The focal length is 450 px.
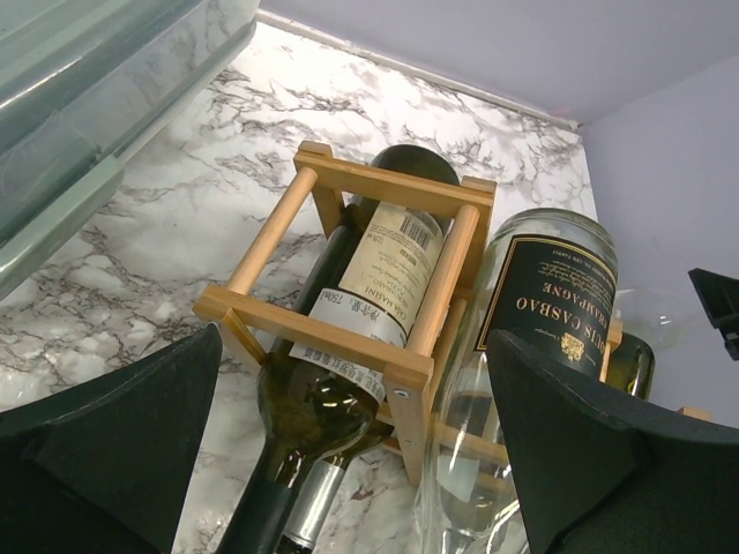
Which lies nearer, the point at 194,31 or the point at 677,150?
the point at 194,31

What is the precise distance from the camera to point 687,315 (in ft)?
2.50

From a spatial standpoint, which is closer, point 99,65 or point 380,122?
point 99,65

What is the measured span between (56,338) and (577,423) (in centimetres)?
35.8

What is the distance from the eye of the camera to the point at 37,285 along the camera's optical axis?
0.32m

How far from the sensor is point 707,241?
2.422 feet

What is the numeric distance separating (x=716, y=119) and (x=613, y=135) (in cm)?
16.3

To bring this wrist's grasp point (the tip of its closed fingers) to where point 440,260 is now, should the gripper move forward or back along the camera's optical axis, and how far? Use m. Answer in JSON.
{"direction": "forward", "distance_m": 0.092}

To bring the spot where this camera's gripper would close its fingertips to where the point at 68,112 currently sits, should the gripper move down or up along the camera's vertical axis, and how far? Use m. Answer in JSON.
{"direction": "up", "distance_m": 0.088}

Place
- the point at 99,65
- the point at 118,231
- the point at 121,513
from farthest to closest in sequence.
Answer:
the point at 118,231 > the point at 99,65 > the point at 121,513

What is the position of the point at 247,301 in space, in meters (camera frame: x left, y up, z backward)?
(0.064, -0.010, -0.232)

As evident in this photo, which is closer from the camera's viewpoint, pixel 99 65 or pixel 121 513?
pixel 121 513

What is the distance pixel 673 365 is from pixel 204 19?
2.826 ft

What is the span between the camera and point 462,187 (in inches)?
10.25

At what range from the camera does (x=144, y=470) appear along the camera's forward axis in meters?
0.10

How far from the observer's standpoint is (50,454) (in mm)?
72

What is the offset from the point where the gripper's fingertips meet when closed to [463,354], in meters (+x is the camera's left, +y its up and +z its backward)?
(-0.056, -0.021, -0.099)

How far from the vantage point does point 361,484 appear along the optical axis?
0.45 m

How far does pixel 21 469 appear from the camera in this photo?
0.07 metres

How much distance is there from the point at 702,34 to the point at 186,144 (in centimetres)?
71.6

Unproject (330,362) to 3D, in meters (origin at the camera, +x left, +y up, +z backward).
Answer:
(0.023, -0.043, -0.240)

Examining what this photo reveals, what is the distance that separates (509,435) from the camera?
0.13m

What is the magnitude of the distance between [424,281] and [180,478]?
0.20m

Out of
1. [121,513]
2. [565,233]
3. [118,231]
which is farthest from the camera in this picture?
[118,231]

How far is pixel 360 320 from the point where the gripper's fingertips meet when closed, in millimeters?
105

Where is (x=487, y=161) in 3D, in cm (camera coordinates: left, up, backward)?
(-16.9, 18.0, -66.9)

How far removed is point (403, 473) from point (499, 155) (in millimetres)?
476
